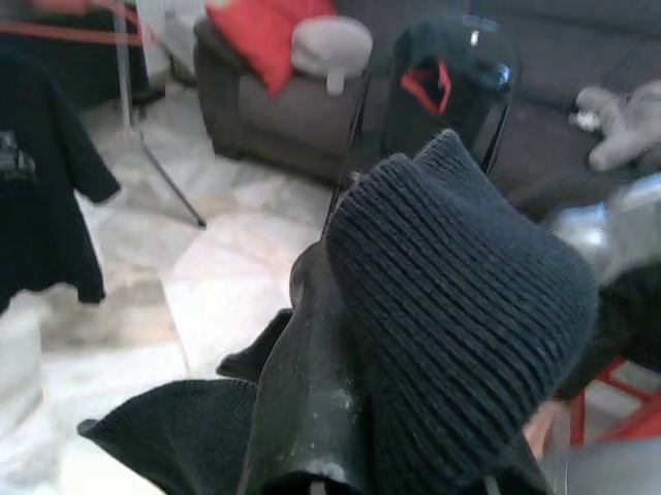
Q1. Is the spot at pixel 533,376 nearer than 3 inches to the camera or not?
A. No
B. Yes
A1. B

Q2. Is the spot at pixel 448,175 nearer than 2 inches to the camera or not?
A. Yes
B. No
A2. B

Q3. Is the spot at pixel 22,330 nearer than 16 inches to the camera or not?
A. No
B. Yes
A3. A

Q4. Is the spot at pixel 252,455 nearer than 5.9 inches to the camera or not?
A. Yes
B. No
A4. A

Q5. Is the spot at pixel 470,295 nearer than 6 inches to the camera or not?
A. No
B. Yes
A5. B

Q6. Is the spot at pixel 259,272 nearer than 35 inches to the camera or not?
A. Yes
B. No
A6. B

